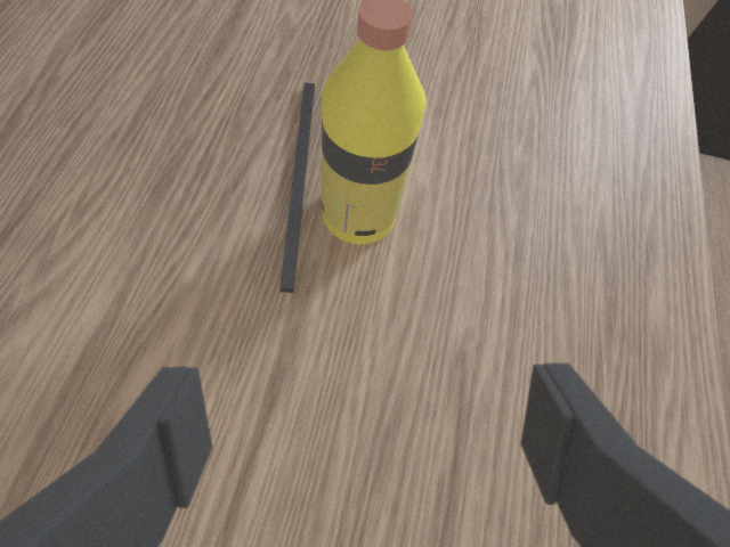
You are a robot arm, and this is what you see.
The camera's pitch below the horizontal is 64°.
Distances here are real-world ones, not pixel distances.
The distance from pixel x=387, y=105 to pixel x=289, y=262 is 0.166m.
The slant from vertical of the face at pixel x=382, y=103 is 29°.
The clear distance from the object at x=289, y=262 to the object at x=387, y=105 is 0.018m.
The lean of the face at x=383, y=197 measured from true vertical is 0°.
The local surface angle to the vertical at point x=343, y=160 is 0°.
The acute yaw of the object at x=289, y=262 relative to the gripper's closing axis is 88°.
